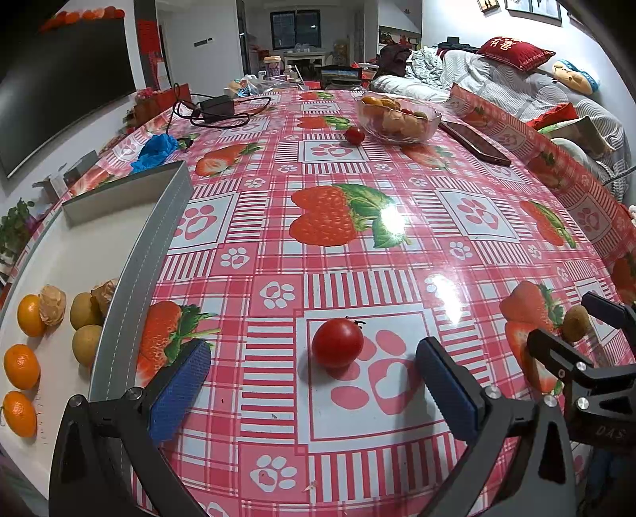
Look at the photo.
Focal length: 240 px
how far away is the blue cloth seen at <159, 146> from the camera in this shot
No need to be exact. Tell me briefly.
It's roughly 28 centimeters from the lens.
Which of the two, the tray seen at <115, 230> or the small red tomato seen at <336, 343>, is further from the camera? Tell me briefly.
The tray is farther.
